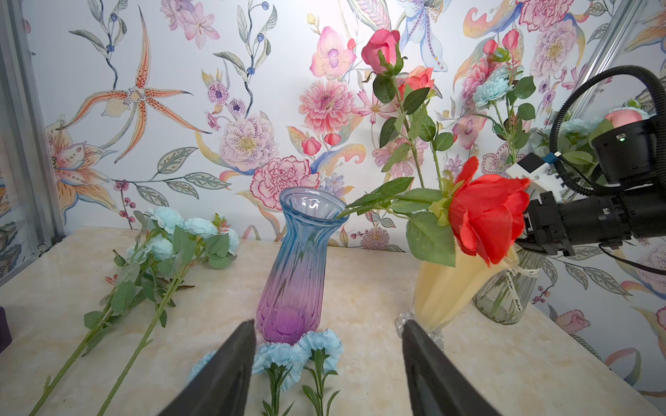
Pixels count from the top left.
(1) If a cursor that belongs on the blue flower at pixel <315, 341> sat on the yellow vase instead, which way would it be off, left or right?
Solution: Right.
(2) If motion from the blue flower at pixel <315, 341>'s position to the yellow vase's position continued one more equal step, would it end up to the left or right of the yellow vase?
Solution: Right.
